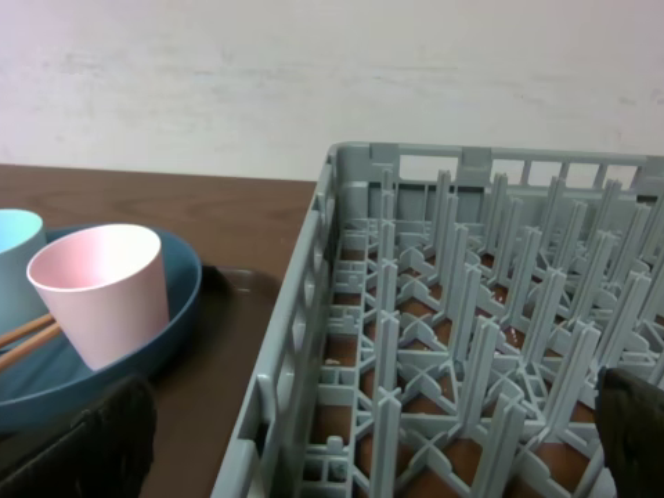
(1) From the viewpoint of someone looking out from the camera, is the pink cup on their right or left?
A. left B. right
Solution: A
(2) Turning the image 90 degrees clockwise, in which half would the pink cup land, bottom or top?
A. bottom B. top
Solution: B
